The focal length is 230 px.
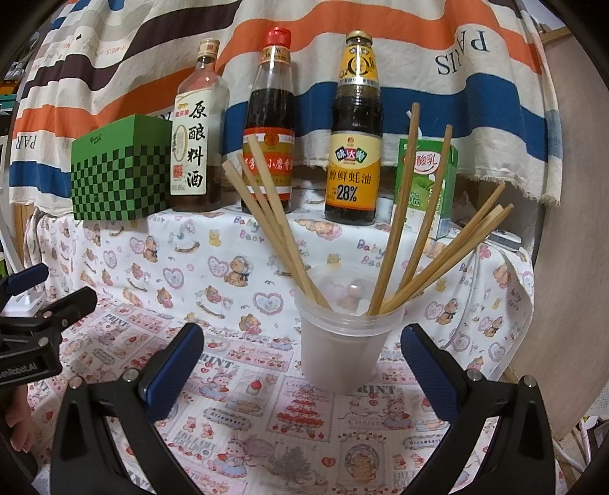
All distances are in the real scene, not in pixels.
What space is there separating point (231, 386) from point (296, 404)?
0.216 ft

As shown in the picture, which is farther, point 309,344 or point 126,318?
point 126,318

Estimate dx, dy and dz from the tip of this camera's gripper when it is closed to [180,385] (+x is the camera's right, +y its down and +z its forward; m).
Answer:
(-0.050, 0.015, -0.056)

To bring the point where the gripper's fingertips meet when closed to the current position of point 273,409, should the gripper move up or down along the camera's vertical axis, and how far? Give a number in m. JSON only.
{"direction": "down", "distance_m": 0.099}

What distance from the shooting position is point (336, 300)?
9.74 inches

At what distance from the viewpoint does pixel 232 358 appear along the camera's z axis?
233 mm

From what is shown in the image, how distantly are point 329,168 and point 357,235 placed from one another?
8.0 centimetres

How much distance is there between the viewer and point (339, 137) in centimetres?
21.6

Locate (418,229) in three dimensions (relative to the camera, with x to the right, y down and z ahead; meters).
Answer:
(0.127, -0.030, 0.232)

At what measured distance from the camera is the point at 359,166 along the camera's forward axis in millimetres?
218

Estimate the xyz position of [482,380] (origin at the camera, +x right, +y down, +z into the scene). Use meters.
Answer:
(0.063, 0.043, 0.055)

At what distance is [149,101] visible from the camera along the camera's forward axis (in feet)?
0.881

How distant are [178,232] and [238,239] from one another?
7.9 centimetres

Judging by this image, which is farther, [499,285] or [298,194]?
[298,194]

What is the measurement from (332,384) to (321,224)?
0.159 meters

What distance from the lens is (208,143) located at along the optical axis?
0.240 metres

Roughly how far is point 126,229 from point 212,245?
14.4cm

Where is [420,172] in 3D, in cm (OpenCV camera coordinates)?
(12.7, -9.2, 21.8)

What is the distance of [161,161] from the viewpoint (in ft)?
0.821

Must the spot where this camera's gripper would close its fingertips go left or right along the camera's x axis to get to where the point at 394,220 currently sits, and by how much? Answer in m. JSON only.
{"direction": "right", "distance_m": 0.050}

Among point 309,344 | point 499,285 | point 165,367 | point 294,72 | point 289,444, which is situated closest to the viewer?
point 165,367

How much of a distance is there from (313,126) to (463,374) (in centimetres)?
28.2

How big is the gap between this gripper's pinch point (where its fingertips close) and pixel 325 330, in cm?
4.3

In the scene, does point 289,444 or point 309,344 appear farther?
point 309,344

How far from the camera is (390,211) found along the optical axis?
0.924 ft

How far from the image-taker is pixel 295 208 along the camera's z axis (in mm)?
308

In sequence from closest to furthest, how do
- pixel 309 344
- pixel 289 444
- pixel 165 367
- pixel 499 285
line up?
1. pixel 165 367
2. pixel 289 444
3. pixel 309 344
4. pixel 499 285
